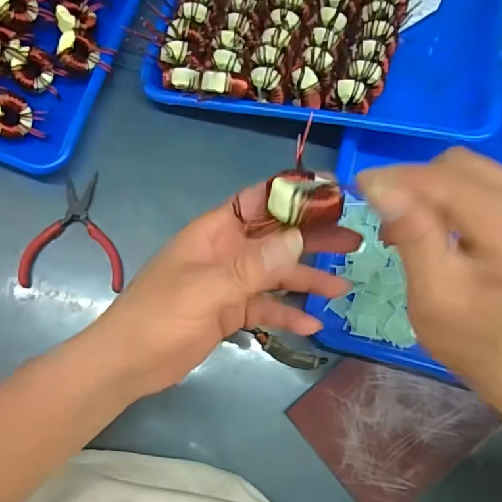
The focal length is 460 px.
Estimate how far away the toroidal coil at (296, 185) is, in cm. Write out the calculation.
Edge pixels: (300, 132), (337, 222)
Actual size ≈ 5.3 cm
Apparent size = √((337 - 300)² + (222 - 132)²) = 97 px
Distance from the camera = focal length × actual size / apparent size = 460 × 5.3 / 97 = 25.1 cm
